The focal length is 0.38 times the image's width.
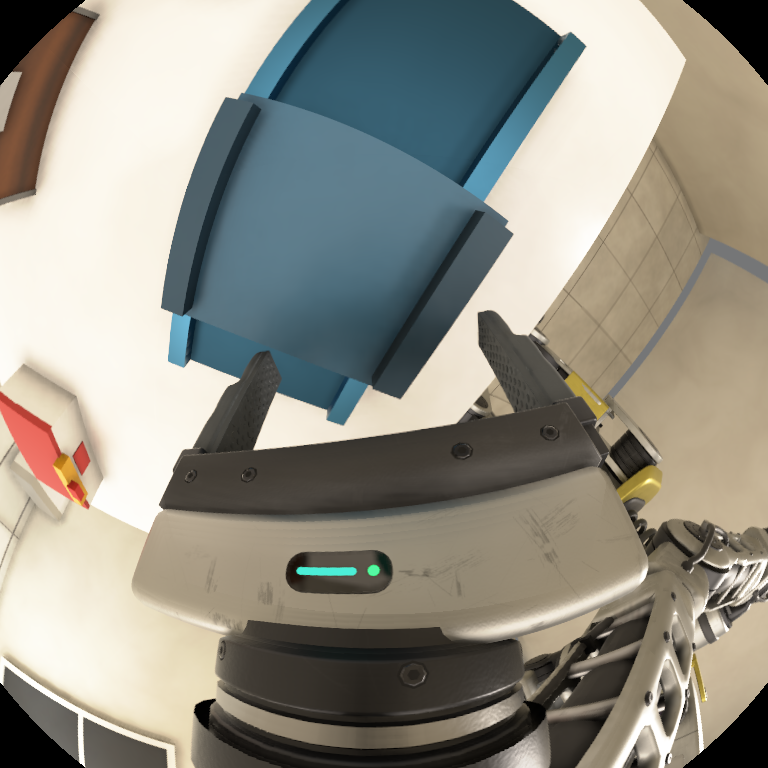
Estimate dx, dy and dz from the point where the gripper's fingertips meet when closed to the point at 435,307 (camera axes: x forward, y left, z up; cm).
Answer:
(-3.8, -2.6, 1.1)

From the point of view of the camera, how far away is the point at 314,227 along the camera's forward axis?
3.90 inches

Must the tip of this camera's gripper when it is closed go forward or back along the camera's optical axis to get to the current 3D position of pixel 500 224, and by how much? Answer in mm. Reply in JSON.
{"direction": "back", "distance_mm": 57}

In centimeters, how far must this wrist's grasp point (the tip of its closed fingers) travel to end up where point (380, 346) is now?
1.9

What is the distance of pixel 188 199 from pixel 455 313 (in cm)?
11.6

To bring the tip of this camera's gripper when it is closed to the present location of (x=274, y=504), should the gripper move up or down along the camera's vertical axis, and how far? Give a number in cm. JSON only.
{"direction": "down", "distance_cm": 4.6}

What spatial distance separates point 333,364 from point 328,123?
0.105 metres

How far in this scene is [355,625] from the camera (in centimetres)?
3.4

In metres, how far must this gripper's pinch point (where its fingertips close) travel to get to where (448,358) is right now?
0.109

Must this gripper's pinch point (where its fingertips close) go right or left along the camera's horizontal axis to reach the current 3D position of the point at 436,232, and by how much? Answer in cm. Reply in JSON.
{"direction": "right", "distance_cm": 2.7}

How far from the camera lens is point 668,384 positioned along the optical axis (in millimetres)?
1125

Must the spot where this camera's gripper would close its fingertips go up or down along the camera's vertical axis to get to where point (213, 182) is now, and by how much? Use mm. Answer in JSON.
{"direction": "up", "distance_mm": 52}

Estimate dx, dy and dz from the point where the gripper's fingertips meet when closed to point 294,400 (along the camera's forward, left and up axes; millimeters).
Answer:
(104, 75, -35)

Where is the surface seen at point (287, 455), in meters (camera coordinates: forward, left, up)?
(0.068, 0.024, -0.017)

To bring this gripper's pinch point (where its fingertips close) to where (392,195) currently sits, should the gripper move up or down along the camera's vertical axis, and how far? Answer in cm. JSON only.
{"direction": "up", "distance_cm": 5.1}

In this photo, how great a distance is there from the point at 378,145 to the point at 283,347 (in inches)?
3.75

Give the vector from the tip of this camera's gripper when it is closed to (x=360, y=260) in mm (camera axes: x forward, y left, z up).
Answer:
(-42, 4, 29)

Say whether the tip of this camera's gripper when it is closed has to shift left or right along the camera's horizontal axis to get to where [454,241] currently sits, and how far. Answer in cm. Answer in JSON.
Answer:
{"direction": "right", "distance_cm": 3.4}

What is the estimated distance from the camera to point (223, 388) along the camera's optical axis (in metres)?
0.240

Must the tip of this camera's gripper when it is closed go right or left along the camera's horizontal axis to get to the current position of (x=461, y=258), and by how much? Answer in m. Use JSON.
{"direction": "right", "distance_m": 0.035}
